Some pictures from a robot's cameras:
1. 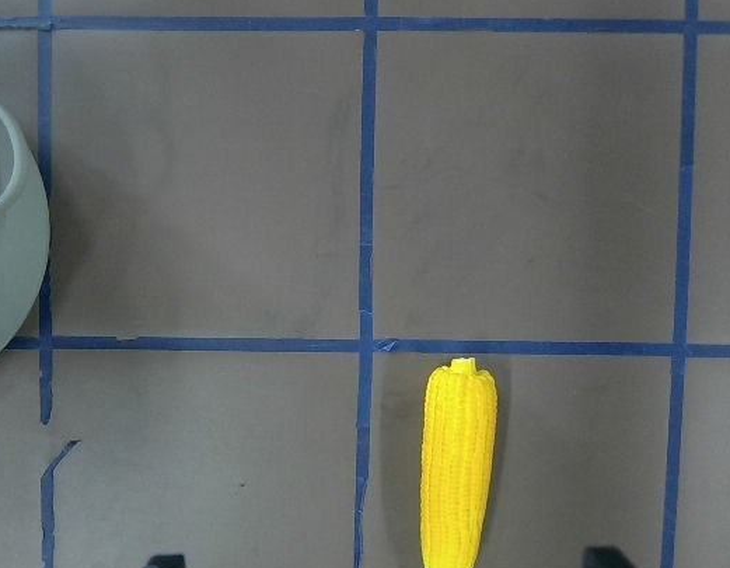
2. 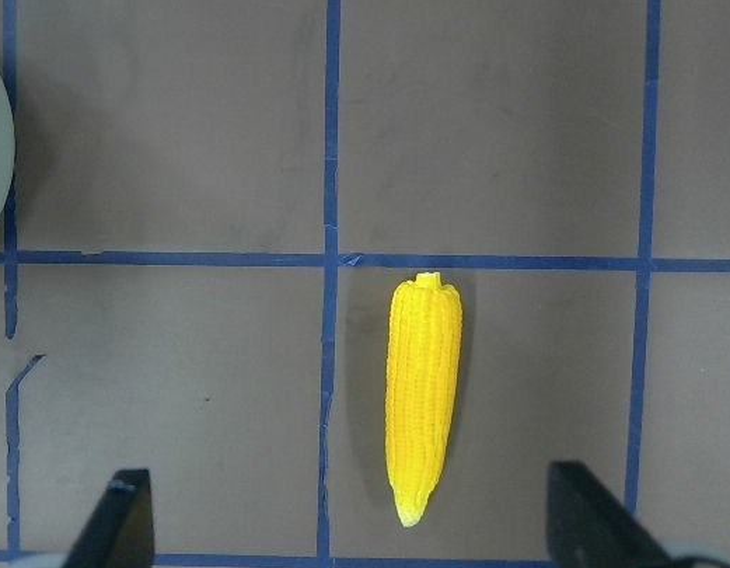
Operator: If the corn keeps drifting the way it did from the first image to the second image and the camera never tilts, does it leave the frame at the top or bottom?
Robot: top
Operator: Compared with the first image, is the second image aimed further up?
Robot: no
